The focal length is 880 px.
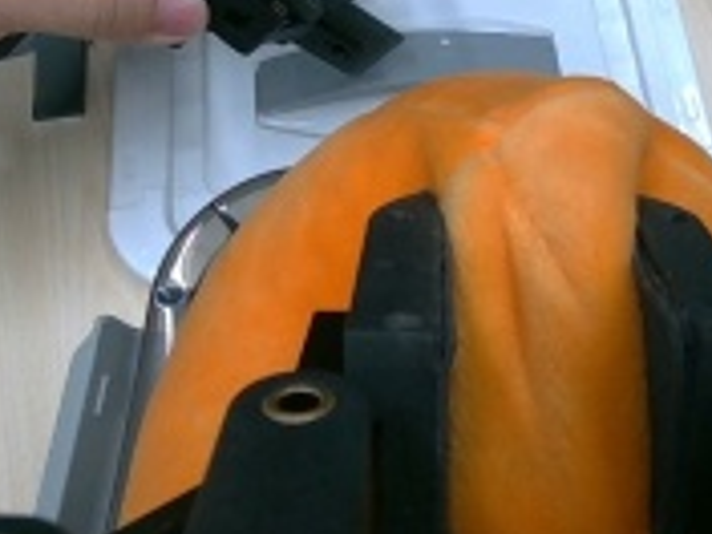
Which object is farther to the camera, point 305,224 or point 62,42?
point 62,42

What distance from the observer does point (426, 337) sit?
7.6 cm

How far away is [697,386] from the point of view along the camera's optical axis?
75 mm

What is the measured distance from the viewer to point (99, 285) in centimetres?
35.2

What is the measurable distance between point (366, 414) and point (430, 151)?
2.09 inches

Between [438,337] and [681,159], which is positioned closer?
[438,337]

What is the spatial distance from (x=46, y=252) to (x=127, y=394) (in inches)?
6.67

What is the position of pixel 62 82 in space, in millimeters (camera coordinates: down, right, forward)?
(-78, -122, 381)

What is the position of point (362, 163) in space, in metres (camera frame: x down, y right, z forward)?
(-0.016, 0.001, 0.133)

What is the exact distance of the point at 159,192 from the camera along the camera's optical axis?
0.358 meters

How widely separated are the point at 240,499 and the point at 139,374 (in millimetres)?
151

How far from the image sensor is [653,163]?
122 mm

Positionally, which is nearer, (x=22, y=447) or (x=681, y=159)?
(x=681, y=159)

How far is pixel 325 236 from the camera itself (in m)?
0.128

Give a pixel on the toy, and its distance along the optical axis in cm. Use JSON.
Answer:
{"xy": [536, 269], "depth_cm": 8.8}

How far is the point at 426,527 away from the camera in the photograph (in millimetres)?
80

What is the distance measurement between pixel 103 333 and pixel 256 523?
16.4 cm

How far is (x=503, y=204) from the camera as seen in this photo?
0.304ft
